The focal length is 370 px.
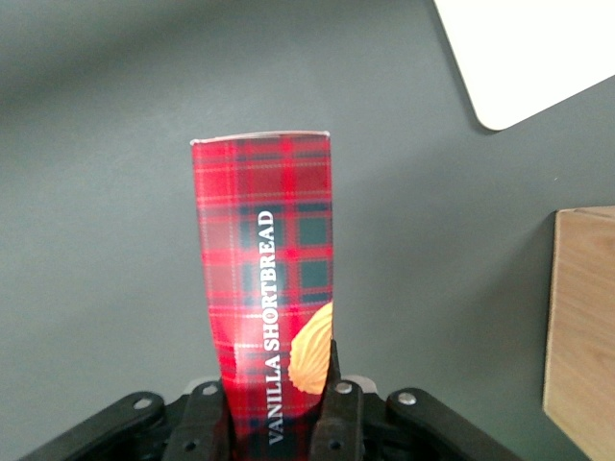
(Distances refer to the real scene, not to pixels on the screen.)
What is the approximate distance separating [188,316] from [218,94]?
1.086 ft

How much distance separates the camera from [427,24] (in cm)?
50.0

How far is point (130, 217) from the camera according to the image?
0.536 m

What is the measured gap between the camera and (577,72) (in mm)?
524

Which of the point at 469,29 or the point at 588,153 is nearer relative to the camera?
the point at 469,29

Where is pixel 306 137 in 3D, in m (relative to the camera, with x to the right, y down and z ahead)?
(-0.001, -0.026, 0.101)

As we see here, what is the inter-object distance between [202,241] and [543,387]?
0.733 metres

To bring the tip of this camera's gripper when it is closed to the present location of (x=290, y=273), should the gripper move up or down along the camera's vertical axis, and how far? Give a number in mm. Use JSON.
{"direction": "up", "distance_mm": 42}

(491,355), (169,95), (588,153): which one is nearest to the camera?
(169,95)

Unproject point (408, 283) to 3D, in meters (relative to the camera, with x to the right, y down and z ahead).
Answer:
(0.154, 0.076, 0.583)

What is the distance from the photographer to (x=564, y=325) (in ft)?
1.851

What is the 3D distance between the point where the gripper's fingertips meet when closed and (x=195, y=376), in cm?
50.3

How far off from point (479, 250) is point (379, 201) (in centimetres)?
18.0

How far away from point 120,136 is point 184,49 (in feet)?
0.484

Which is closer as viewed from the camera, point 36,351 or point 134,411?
point 134,411

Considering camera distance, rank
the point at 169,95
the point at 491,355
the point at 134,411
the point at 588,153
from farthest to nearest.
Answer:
1. the point at 491,355
2. the point at 588,153
3. the point at 169,95
4. the point at 134,411

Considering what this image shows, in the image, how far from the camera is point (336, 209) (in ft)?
1.806

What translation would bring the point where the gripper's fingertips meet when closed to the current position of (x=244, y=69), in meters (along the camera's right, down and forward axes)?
(-0.077, -0.276, 0.337)

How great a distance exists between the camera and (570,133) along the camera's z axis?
1.785ft

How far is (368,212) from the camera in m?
0.554

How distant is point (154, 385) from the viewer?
60.0 centimetres

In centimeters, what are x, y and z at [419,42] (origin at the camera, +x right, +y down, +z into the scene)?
(14.9, -26.3, 50.5)

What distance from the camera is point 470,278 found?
58.7 centimetres

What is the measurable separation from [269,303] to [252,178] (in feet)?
0.116

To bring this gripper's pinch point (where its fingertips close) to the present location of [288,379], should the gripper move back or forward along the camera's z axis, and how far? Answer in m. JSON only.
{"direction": "back", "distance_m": 0.056}

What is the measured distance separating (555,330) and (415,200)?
310 mm

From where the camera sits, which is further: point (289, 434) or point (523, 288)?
point (523, 288)
